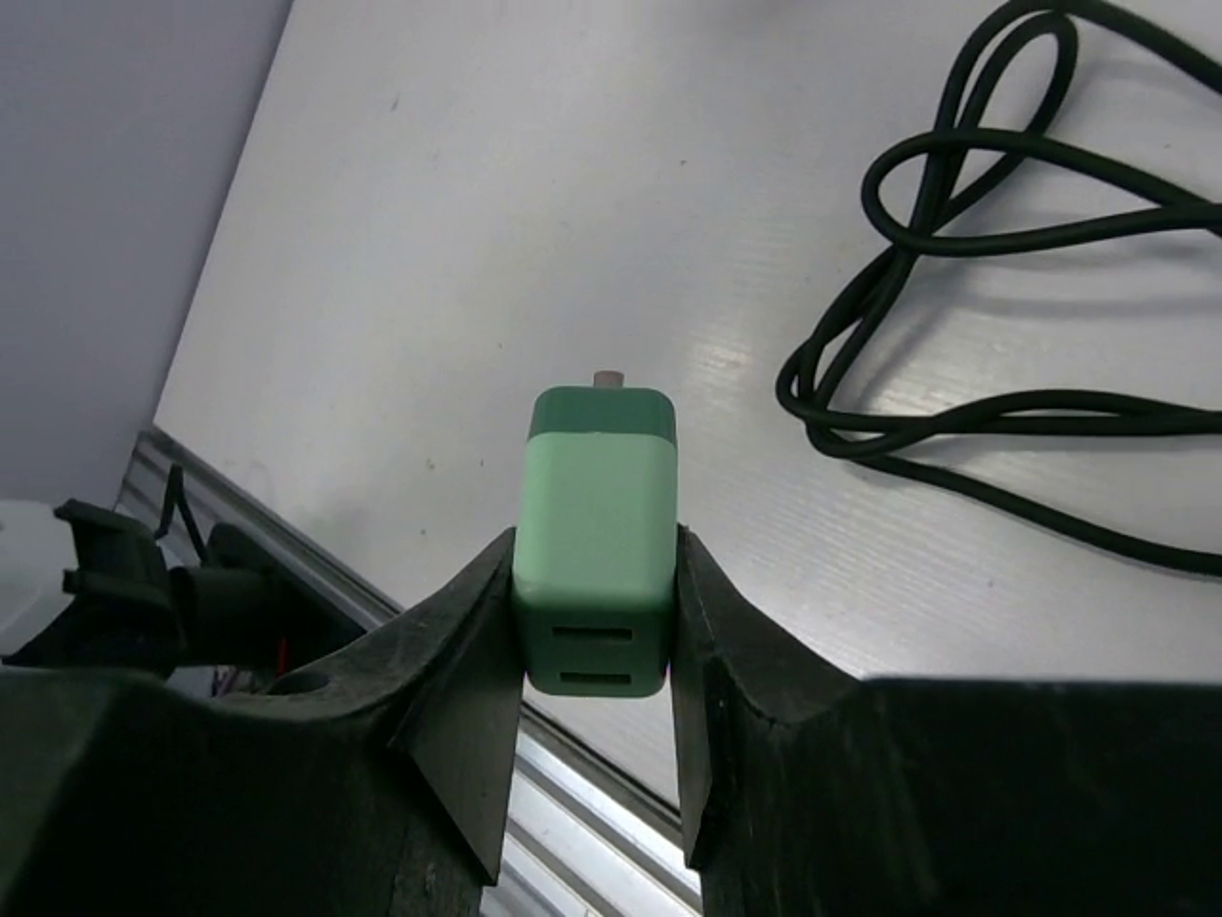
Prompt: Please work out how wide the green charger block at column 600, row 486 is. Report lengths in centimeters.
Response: about 2.6 centimeters

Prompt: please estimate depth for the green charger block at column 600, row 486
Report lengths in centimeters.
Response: about 12.4 centimeters

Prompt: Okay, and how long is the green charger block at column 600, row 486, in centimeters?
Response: about 5.4 centimeters

